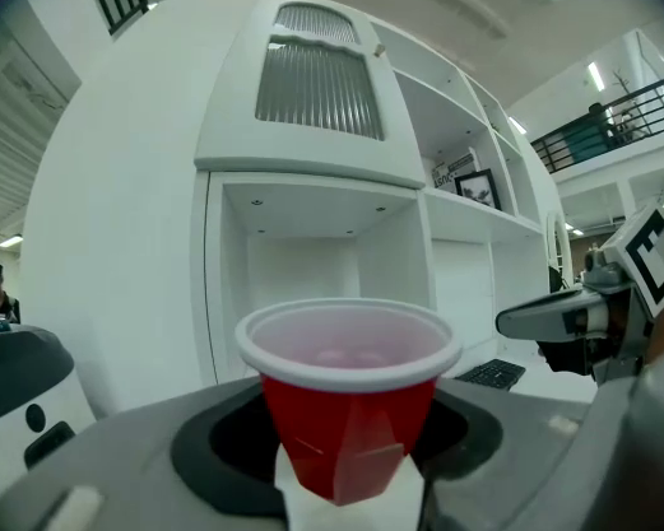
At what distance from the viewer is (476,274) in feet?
2.18

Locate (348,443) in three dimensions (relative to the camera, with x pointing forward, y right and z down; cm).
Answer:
(5.7, 0.6, 7.0)

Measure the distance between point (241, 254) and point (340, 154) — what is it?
211 millimetres

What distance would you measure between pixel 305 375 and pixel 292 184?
0.20m

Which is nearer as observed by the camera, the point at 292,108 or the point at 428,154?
the point at 292,108

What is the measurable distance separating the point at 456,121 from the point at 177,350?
98.7 cm

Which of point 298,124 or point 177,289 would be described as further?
point 177,289

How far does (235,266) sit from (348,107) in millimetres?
273

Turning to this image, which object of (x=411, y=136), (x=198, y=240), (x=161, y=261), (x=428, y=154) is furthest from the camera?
(x=428, y=154)

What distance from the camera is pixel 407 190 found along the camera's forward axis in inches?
10.00

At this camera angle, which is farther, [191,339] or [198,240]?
[191,339]

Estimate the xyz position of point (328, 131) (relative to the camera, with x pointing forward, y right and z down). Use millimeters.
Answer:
(211, -5, -164)

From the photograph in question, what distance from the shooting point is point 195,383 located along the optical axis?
1.272 feet

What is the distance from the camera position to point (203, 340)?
0.15 metres

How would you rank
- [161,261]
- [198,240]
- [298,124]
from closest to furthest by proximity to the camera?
[198,240] < [298,124] < [161,261]

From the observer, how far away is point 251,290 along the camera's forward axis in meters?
0.45

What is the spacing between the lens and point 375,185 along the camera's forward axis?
0.24m

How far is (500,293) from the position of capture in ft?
2.19

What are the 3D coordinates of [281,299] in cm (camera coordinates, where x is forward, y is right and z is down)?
(46.6, -12.8, 8.5)

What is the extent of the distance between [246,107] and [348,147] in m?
0.13

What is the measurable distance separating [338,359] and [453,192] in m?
0.64

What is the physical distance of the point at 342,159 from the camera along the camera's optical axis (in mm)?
211

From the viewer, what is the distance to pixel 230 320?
191 mm
